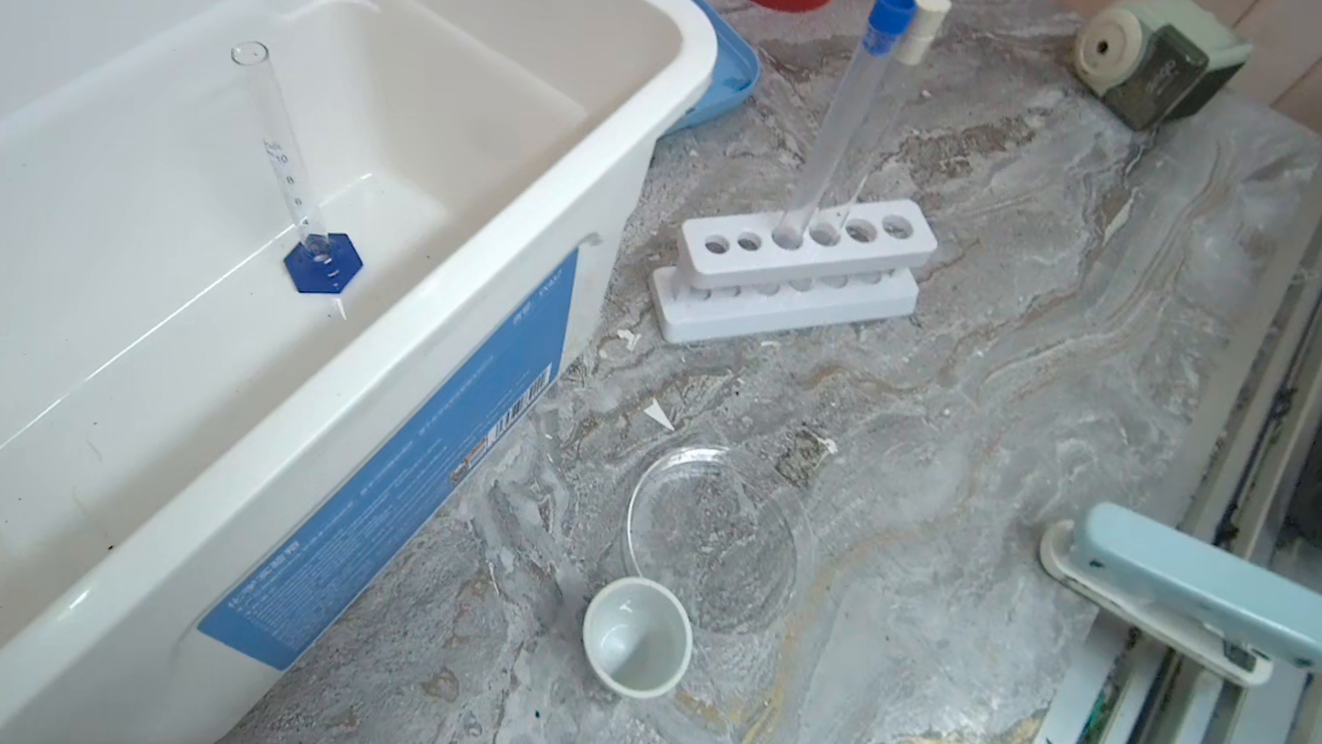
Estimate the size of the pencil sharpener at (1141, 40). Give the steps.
Real size ≈ 9.3 cm
Edge pixels: (1107, 6), (1204, 103)
Apparent size = √((1204 - 1107)² + (103 - 6)²) = 137 px
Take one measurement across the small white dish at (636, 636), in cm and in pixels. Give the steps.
Real size ≈ 5.4 cm
Edge pixels: (637, 576), (637, 699)
Apparent size = 699 - 576 = 123 px
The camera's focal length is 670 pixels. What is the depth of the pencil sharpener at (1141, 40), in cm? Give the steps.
Depth = focal length · real size / apparent size = 670 · 9.3 / 137 = 45.5 cm
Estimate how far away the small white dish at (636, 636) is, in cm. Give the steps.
Depth = focal length · real size / apparent size = 670 · 5.4 / 123 = 29.4 cm
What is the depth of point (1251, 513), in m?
0.365
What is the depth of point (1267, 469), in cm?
37.8
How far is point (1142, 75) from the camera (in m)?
0.489
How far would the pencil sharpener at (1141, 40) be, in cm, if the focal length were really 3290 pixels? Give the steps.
Depth = focal length · real size / apparent size = 3290 · 9.3 / 137 = 223.3 cm
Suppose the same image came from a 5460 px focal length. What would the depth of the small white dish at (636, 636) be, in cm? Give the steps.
Depth = focal length · real size / apparent size = 5460 · 5.4 / 123 = 239.7 cm
